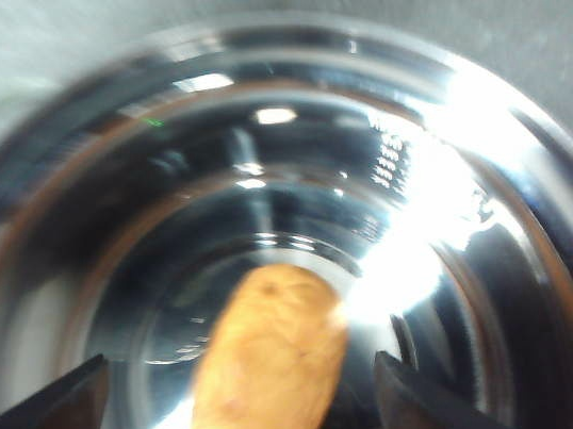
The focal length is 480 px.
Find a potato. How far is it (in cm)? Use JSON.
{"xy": [266, 377], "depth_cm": 17.0}
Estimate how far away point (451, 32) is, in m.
0.31
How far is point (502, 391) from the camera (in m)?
0.18
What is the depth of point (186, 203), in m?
0.24
